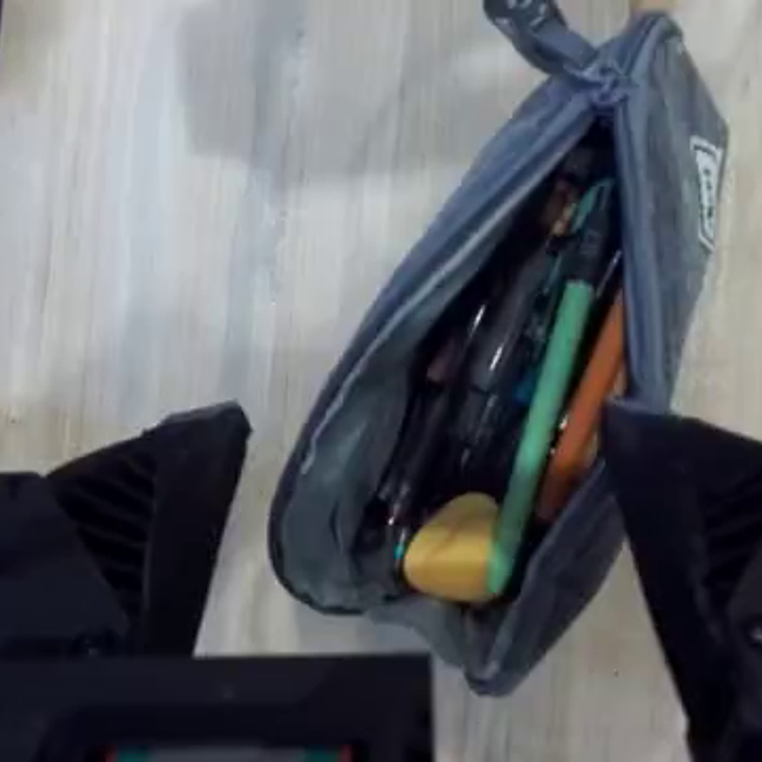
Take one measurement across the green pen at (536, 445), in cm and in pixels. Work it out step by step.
Physical size ≈ 15.0 cm
Edges: (498, 593), (605, 181)
Size in the image = √((605 - 498)² + (593 - 181)²) = 426 px
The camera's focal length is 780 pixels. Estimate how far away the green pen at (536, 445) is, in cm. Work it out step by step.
Distance from the camera = focal length · physical size / size in the image = 780 · 15.0 / 426 = 27.5 cm
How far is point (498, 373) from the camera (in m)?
0.28
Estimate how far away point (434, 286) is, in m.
0.23
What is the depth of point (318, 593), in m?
0.26
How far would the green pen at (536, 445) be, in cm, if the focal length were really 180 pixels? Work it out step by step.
Distance from the camera = focal length · physical size / size in the image = 180 · 15.0 / 426 = 6.3 cm
